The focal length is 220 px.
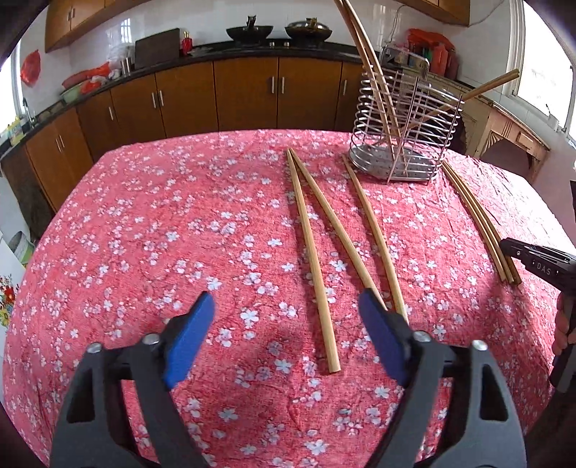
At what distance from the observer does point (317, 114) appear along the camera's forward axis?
49.67 inches

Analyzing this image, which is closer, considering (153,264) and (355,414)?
(355,414)

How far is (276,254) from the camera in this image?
17.2 centimetres

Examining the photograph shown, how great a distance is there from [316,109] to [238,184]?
1262 millimetres

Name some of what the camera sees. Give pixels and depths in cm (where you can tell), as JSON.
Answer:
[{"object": "wire utensil holder", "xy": [403, 118]}, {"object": "red floral cloth", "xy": [162, 252], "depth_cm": 16.6}]

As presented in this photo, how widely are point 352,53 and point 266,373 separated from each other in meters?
2.057

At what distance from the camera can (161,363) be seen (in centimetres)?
6.1

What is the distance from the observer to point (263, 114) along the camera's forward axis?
4.047 ft

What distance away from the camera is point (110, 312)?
0.123 meters

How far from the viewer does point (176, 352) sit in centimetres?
6.7

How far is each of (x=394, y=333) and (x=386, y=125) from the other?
0.766 feet

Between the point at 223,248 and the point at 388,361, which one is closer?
the point at 388,361

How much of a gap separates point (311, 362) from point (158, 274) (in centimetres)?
12.9

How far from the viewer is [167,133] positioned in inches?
48.02

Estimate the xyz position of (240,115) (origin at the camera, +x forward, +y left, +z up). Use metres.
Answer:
(1.218, 0.293, 0.739)

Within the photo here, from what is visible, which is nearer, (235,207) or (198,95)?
(235,207)

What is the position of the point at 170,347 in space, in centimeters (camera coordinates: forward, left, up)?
(6.6, 4.3, -4.2)

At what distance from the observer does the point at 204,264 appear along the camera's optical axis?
16.2 centimetres
